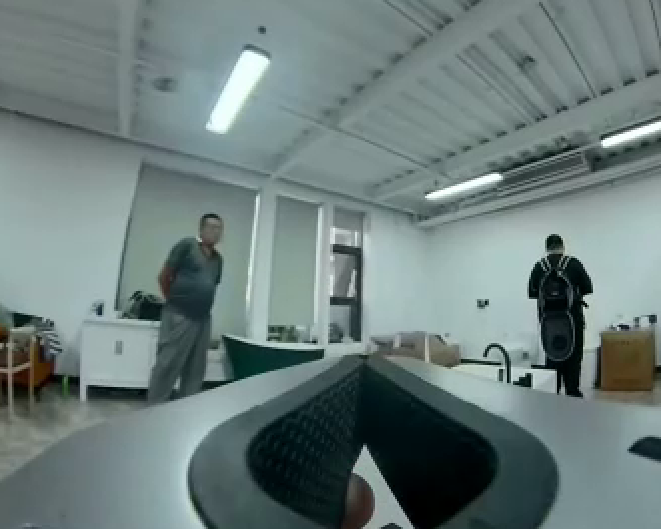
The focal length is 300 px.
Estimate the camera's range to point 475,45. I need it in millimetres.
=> 1677 mm.
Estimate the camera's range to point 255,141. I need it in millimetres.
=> 3443 mm.
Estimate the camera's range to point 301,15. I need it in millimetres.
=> 1579 mm.
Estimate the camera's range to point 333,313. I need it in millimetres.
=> 4879 mm.
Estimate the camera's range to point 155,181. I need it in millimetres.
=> 3356 mm.
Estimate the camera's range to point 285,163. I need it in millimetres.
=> 3620 mm.
